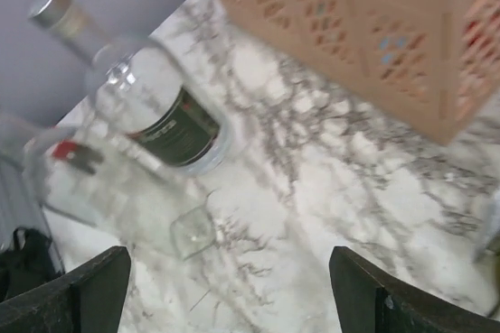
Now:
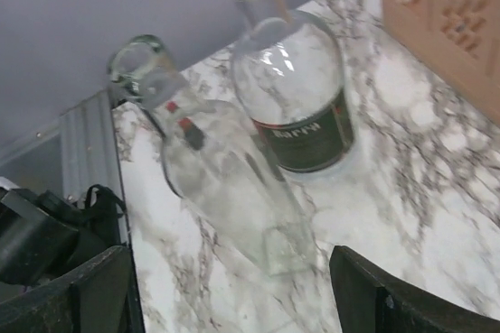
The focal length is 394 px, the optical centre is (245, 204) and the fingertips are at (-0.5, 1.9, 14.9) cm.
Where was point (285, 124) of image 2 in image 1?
[145, 128]
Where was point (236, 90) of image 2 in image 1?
[96, 113]
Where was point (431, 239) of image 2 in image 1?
[300, 190]
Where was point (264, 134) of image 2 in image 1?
[136, 142]
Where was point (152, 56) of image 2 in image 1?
out of view
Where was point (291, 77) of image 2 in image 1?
[135, 89]
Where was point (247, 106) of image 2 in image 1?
[111, 122]
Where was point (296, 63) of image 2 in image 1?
[135, 76]
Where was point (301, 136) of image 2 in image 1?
[163, 135]
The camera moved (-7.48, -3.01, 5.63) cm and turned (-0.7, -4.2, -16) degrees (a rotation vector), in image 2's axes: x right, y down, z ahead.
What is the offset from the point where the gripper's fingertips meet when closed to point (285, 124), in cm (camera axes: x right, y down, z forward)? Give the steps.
Same point in image 1: (145, 128)
Lens distortion: small
With the camera's turn undone = (145, 128) rotated by (0.7, 4.2, 16) degrees = (200, 104)
Disparity in x = 200 − 285 = -85 px
Pixels from centre = 200 − 245 = -45 px
Depth = (focal length × move right − pixels from centre × move ahead) ÷ disparity = (394 × (-7.48) − (-45) × 5.63) ÷ (-85) = (-2947.12 − (-253.35)) ÷ (-85) = -2693.77 ÷ (-85) = 31.7 cm
Right of the camera = (x − centre x) × depth ÷ focal length = (285 − 245) × 31.7 ÷ 394 = 3.2 cm
Down from the camera = (y − centre y) × depth ÷ focal length = (124 − 204) × 31.7 ÷ 394 = -6.4 cm
Offset = (right, down, depth) − fingertips = (3.2, -6.4, 31.7) − (-0.5, 1.9, 14.9) = (3.7, -8.3, 16.8) cm
If I closed now, would that point be between the fingertips? no
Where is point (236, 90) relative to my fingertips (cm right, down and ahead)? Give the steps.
Same point in image 1: (96, 113)
Lens distortion: small
With the camera's turn undone = (96, 113) rotated by (0.7, 4.2, 16) degrees = (158, 77)
Disparity in x = 158 − 236 = -78 px
Pixels from centre = 158 − 245 = -87 px
Depth = (focal length × move right − pixels from centre × move ahead) ÷ disparity = (394 × (-7.48) − (-87) × 5.63) ÷ (-78) = (-2947.12 − (-489.81)) ÷ (-78) = -2457.31 ÷ (-78) = 31.5 cm
Right of the camera = (x − centre x) × depth ÷ focal length = (236 − 245) × 31.5 ÷ 394 = -0.7 cm
Down from the camera = (y − centre y) × depth ÷ focal length = (90 − 204) × 31.5 ÷ 394 = -9.1 cm
Offset = (right, down, depth) − fingertips = (-0.7, -9.1, 31.5) − (-0.5, 1.9, 14.9) = (-0.2, -11.0, 16.6) cm
If I closed now, would that point be between the fingertips? no
